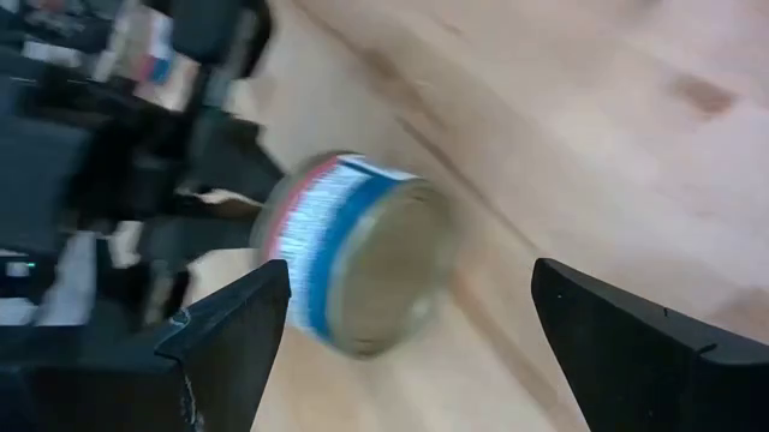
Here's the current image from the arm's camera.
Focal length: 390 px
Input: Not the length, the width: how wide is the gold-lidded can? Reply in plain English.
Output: The gold-lidded can has a width of 8.7 centimetres.
